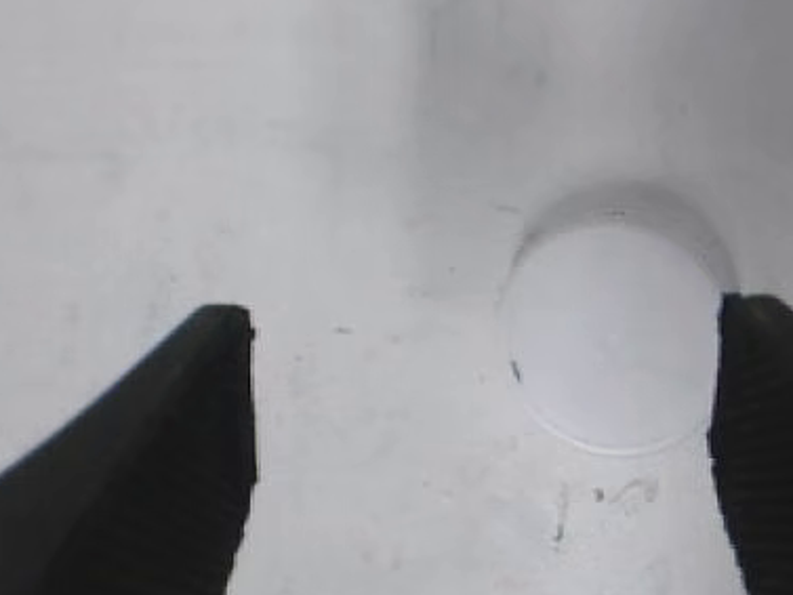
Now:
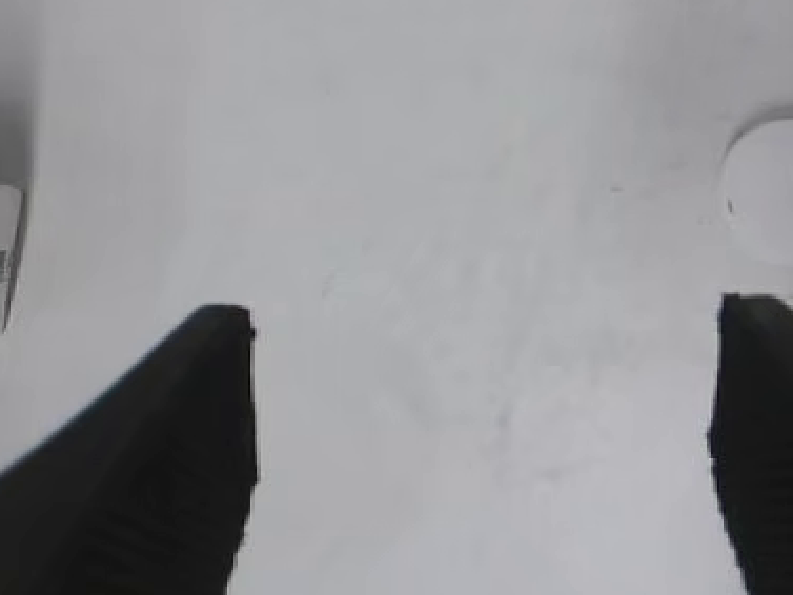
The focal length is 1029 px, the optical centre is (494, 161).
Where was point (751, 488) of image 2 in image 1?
on the gripper
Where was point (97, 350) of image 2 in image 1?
out of view
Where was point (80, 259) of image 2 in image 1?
out of view
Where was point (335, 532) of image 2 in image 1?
out of view
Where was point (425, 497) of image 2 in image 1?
out of view
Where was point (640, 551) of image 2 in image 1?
out of view
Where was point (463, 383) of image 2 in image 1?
out of view
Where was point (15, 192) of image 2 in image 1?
out of view
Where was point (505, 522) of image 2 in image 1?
out of view
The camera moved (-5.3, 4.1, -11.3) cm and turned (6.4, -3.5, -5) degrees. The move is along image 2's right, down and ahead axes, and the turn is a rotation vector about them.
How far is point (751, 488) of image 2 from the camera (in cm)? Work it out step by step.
Match in image 1: it moves with the camera, so can't triangulate
Estimated depth ~ 10.7 cm
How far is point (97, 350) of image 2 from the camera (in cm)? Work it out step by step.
Match in image 1: out of view, so can't triangulate
Estimated depth ~ 34.3 cm
